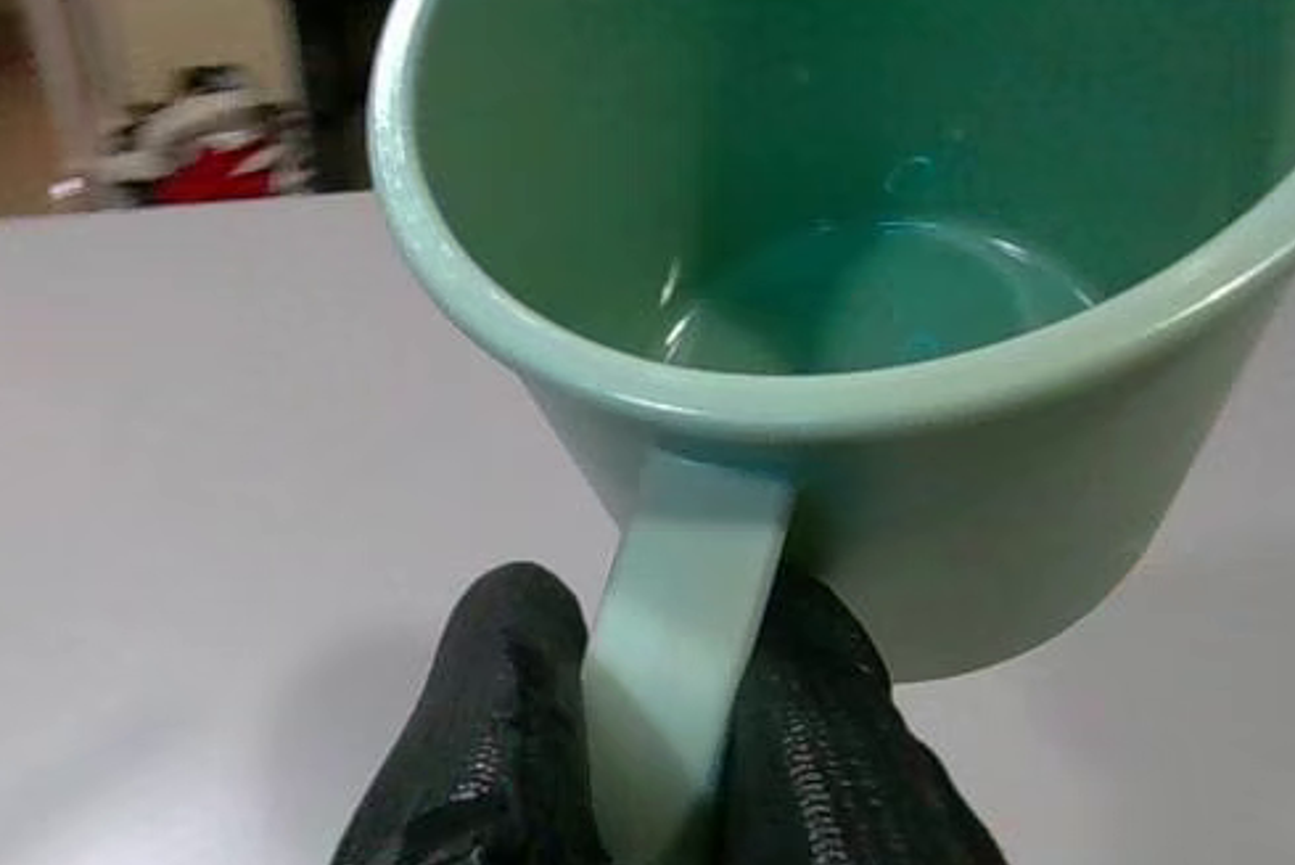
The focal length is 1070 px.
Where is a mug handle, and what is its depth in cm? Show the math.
Position in the image: (667, 673)
Opposite edges: (588, 654), (737, 690)
Span in pixels = √((737 - 588)² + (690 - 654)²) = 153 px
Real span ≈ 1.1 cm
Distance = focal length · real span / span in pixels = 1070 · 1.1 / 153 = 7.7 cm
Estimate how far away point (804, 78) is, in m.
0.151
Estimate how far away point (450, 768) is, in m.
0.065
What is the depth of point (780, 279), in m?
0.169
